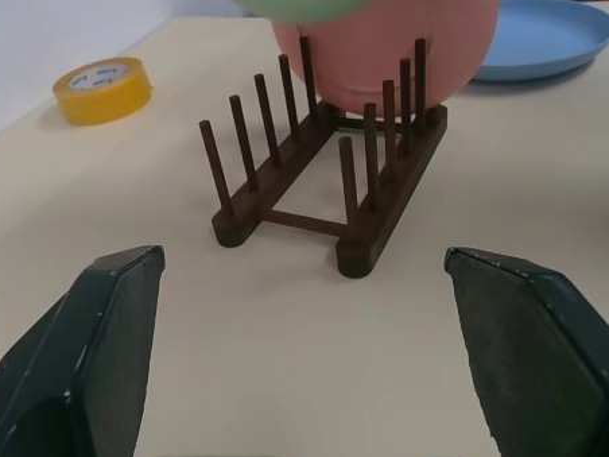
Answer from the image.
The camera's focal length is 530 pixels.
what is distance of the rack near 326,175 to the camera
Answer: around 42.6 cm
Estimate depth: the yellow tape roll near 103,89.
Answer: around 54.7 cm
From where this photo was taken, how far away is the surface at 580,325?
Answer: around 7.1 cm
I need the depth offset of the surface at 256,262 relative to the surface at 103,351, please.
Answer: around 29.0 cm
